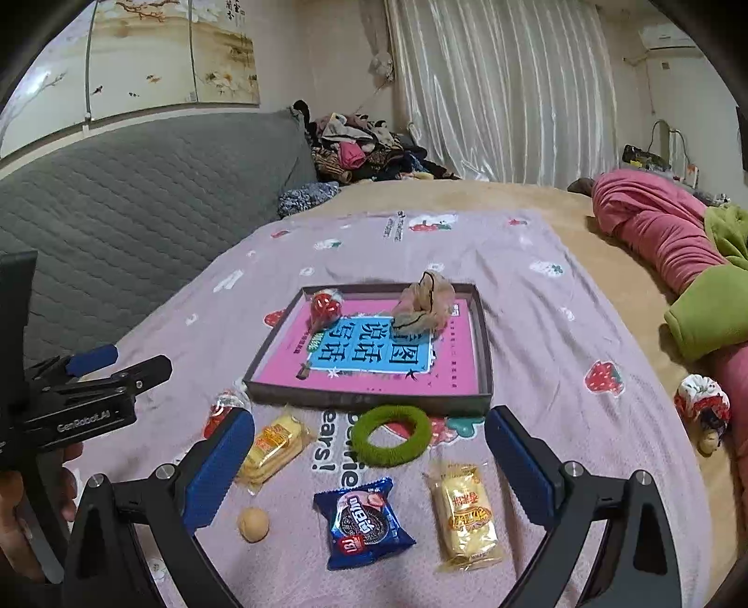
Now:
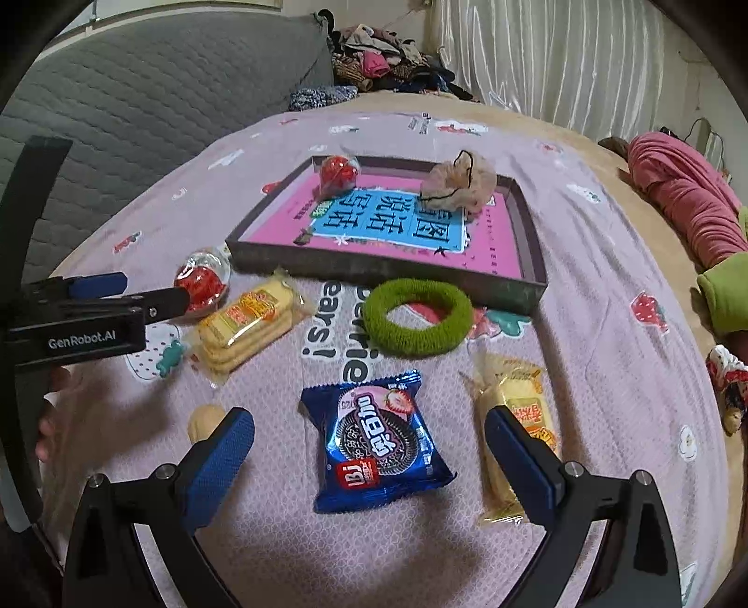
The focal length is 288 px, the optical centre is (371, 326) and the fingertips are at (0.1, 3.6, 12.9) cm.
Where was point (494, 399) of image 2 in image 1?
[441, 491]
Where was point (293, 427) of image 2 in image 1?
[310, 518]
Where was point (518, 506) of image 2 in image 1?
[464, 558]
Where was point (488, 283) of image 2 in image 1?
[447, 400]
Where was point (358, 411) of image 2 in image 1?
[350, 507]
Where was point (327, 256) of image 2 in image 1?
[322, 392]
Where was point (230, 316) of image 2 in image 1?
[258, 446]
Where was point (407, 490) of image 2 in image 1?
[385, 552]
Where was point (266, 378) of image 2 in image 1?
[288, 487]
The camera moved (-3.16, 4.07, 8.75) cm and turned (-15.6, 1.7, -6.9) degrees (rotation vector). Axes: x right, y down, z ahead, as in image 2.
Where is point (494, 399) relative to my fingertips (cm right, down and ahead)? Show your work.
Same point in image 1: (441, 491)
Lens distortion: significant, but it mostly cancels in the depth
Without the rotation = (441, 491) rotated by (15.6, -1.7, 6.9) degrees = (411, 404)
Parallax in x = 411 - 494 = -83 px
Pixels from centre = 411 - 371 = 40 px
Depth = (focal length * move right - pixels from centre * move ahead) / parallax = (288 * (-3.16) - 40 * 8.75) / (-83) = (-910.08 - 350) / (-83) = -1260.08 / (-83) = 15.2 cm
Right of the camera ≈ 7.1 cm
Down from the camera ≈ 4.2 cm
Offset = (right, down, depth) - fingertips = (7.1, 4.2, 15.2) - (0.1, 3.6, 12.9) = (7.0, 0.6, 2.3) cm
Between the fingers? no
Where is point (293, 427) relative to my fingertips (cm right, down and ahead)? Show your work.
Same point in image 1: (310, 518)
Lens distortion: too large to triangulate
Estimated depth ≈ 16.5 cm
Right of the camera ≈ -4.8 cm
Down from the camera ≈ 6.2 cm
Offset = (right, down, depth) - fingertips = (-4.8, 6.2, 16.5) - (0.1, 3.6, 12.9) = (-4.9, 2.6, 3.6) cm
Between the fingers? no
